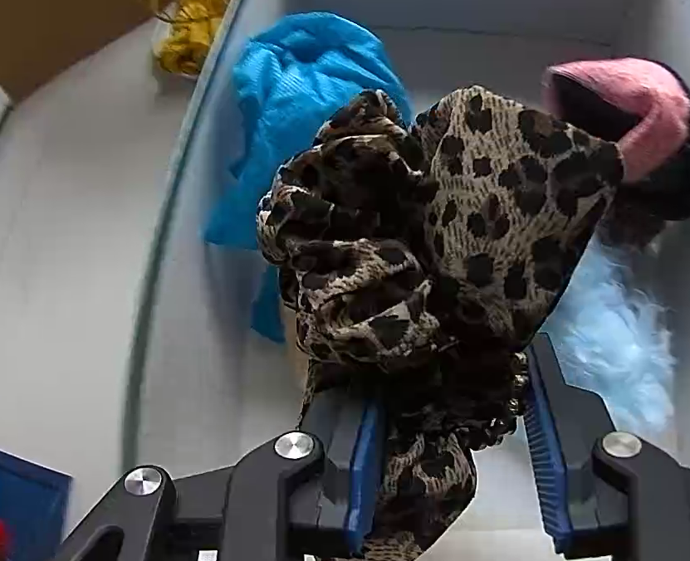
### Guess how far pixel <253, 436> is from the lens. No need to be exact. Tell me briefly.
Pixel <253, 436> sits about 21 centimetres away.

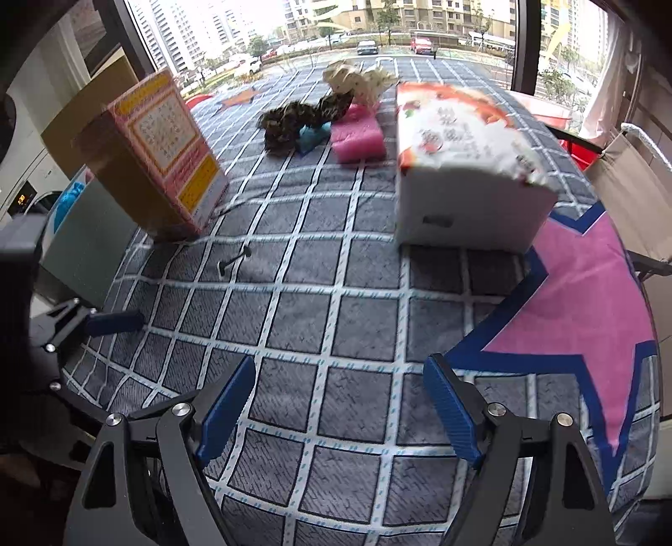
### Guess how far pixel <277, 322> is from the lens. No need to be exact. Tell me briefly.
Pixel <277, 322> sits about 15 centimetres away.

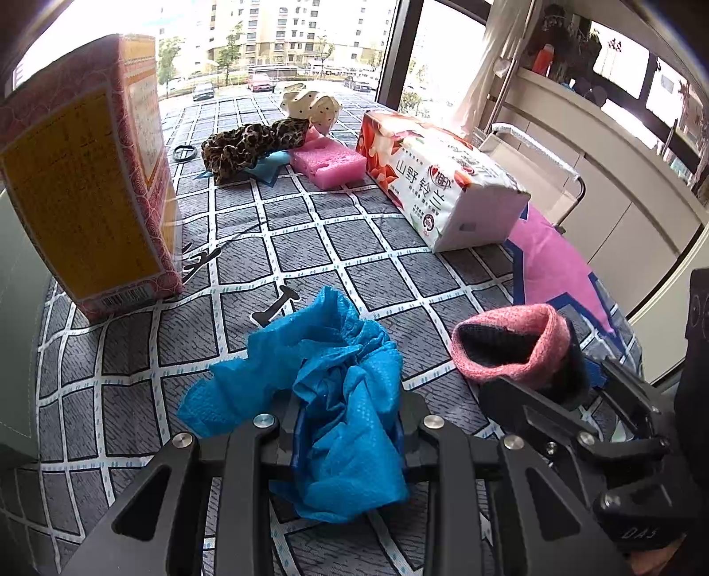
### Guess how far pixel <529, 170> is from the lens. No need to be exact. Tell me briefly.
Pixel <529, 170> sits about 65 centimetres away.

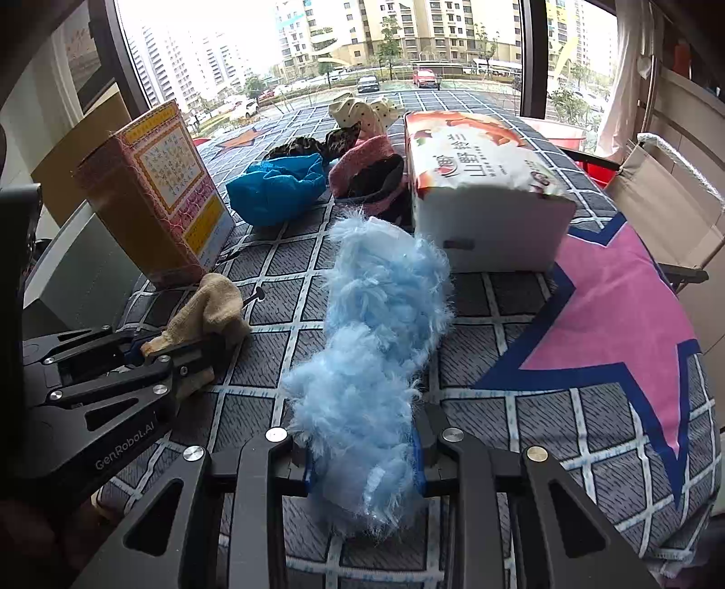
### Guess how far pixel <371, 332> is from the lens. No need to be exact. Tell me briefly.
Pixel <371, 332> sits about 10 centimetres away.

